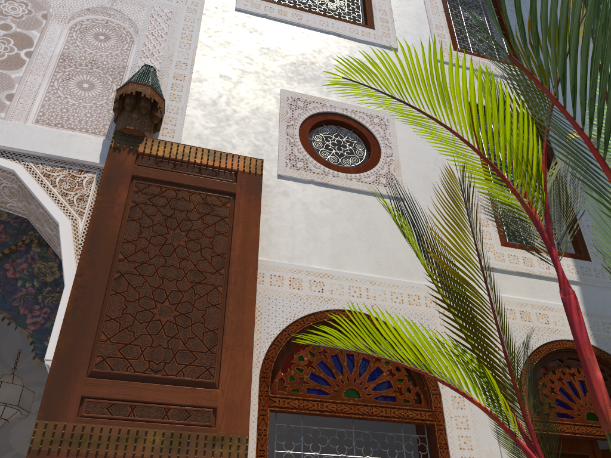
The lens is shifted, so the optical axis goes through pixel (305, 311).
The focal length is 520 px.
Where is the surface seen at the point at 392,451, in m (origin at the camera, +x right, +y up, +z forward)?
(0.70, -1.12, 4.19)

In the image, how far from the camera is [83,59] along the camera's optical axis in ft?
7.24

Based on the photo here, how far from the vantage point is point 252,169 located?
6.74 feet

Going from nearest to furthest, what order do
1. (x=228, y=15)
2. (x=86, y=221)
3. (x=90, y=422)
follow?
(x=90, y=422) → (x=86, y=221) → (x=228, y=15)

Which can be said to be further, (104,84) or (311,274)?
(104,84)

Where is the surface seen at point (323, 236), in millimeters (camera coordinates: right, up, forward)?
(70, 297, 2068)

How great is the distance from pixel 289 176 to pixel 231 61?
2.42 ft

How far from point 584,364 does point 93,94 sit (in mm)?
2028

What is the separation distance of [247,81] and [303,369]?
1.44 meters

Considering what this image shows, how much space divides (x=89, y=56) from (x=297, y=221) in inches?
45.6

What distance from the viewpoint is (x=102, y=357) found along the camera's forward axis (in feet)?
5.03

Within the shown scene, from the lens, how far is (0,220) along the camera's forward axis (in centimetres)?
204

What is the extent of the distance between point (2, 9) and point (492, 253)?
235 centimetres

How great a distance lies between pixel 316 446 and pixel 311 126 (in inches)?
99.2

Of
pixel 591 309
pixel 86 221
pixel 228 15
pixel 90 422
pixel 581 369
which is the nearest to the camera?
pixel 90 422

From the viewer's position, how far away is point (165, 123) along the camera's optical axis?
2146mm

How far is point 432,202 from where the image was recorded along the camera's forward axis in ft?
7.64

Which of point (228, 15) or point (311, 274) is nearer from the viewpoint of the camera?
point (311, 274)

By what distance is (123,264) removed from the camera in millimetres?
1702

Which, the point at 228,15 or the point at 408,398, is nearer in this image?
the point at 408,398

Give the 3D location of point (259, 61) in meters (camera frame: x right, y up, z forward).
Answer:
(-0.22, 1.21, 2.52)

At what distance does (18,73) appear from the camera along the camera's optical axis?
2077mm

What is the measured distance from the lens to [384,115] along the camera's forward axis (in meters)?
2.54
